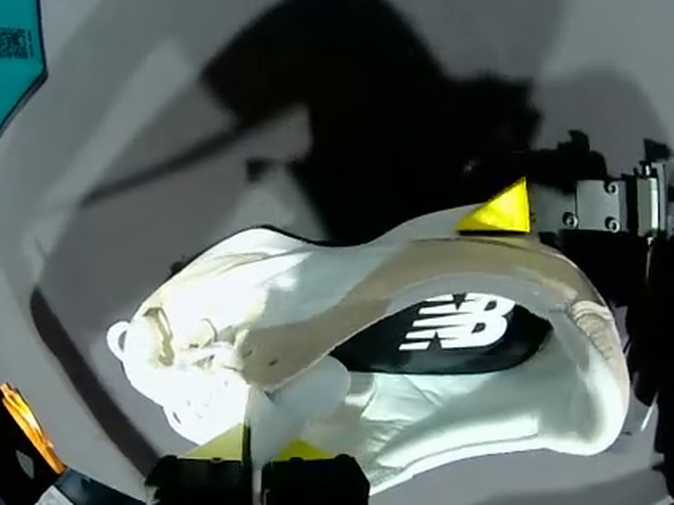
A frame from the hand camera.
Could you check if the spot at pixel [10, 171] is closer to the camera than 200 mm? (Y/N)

N

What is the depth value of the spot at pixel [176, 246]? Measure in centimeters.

21.9

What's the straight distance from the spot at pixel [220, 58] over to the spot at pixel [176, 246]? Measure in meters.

0.133

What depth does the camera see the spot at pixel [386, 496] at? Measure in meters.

0.249

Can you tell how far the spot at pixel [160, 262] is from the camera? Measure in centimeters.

22.6

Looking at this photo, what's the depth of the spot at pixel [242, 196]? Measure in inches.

7.8

